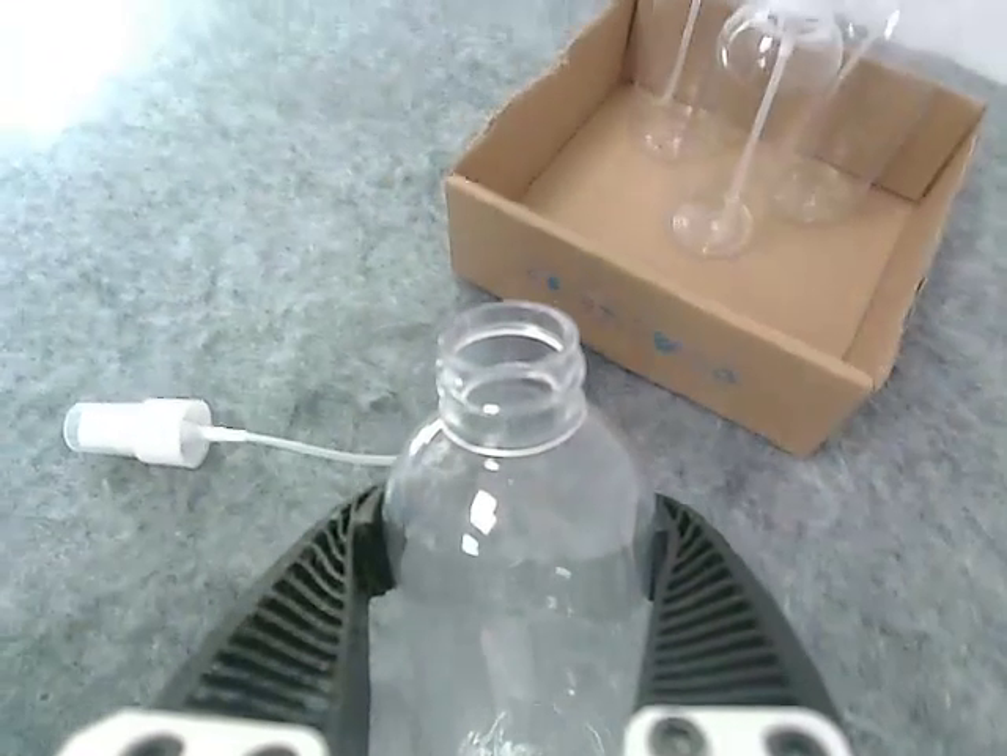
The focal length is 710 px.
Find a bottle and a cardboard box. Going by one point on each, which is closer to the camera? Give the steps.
Bottle: at (520, 507), depth ≈ 10.8 cm
Cardboard box: at (778, 337), depth ≈ 22.5 cm
Compare the depths: 10.8 < 22.5
Closer to the camera: bottle
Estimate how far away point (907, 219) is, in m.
0.32
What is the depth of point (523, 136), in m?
0.29
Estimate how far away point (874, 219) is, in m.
0.32
